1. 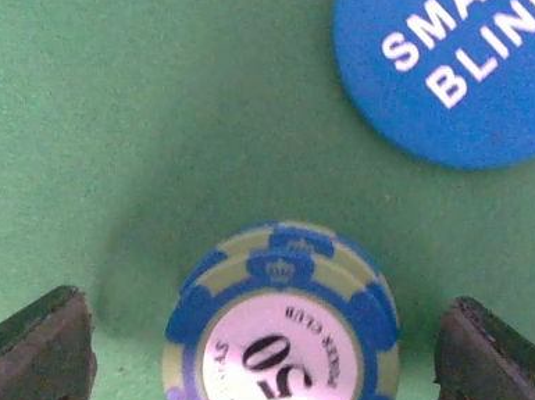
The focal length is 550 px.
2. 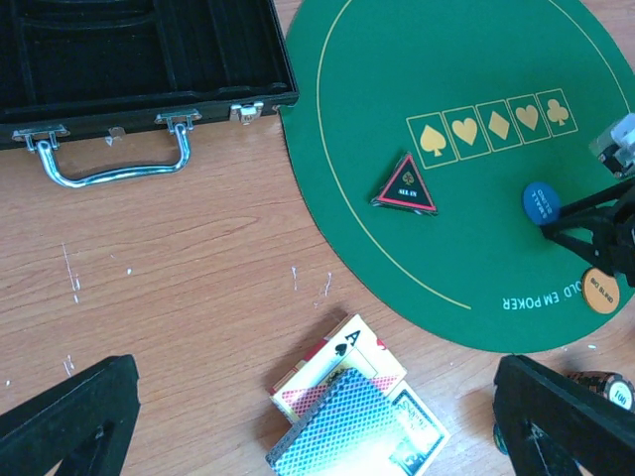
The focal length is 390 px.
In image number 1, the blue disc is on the right.
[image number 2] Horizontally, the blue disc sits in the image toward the right.
